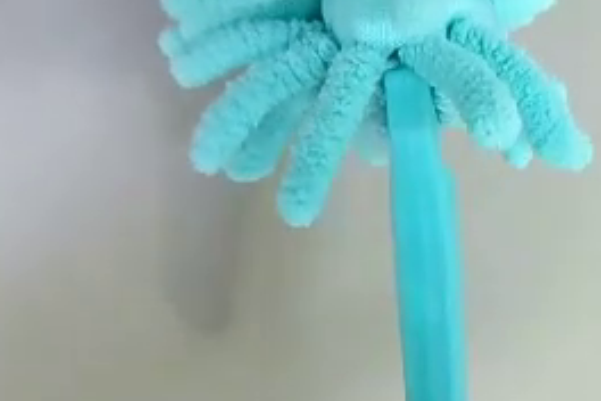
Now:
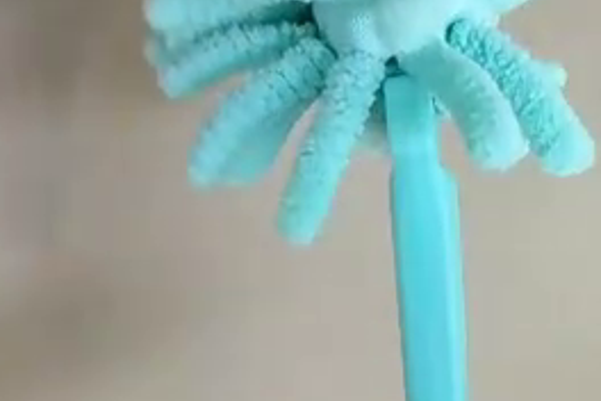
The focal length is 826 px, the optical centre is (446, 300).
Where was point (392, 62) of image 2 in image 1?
moved
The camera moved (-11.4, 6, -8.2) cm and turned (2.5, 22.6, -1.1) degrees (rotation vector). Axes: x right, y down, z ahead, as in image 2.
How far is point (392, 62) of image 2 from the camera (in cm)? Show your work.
In image 1: it moved, so can't triangulate
Depth by eye ≈ 11.9 cm
